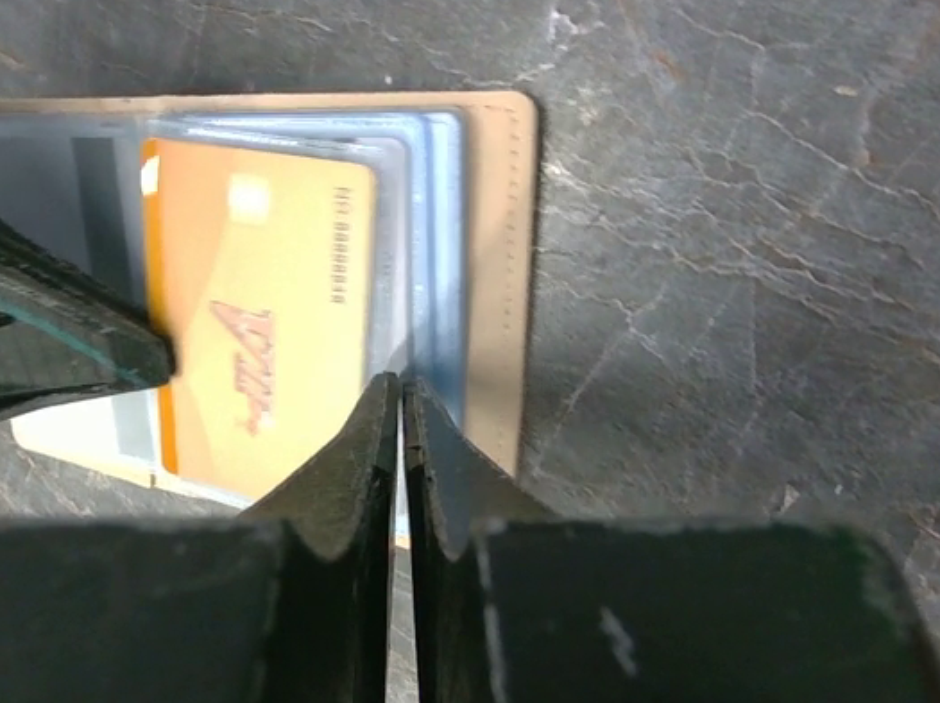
Q: Determine if the card sits right or left of the tan cover at 502,118 in the picture.
A: left
Q: With the card as the fixed target, is the tan cover at 502,118 moved down or up in the image?
A: down
